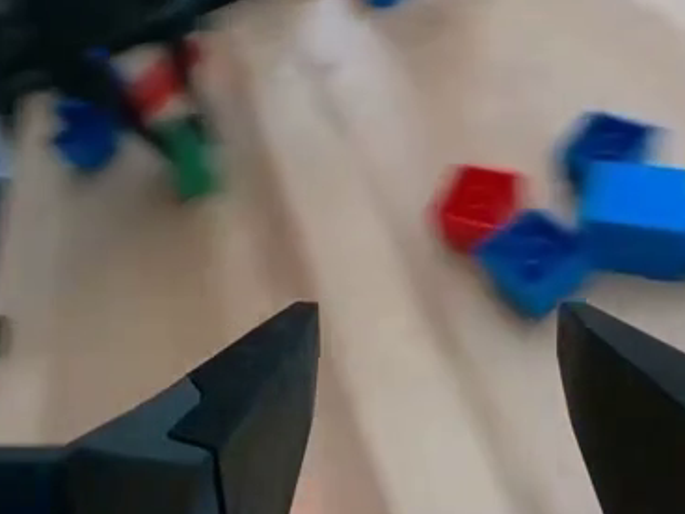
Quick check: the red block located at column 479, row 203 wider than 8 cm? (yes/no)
no
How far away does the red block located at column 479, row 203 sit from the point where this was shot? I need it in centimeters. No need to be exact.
26 cm
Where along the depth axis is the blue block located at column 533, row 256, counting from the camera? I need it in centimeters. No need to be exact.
24 cm
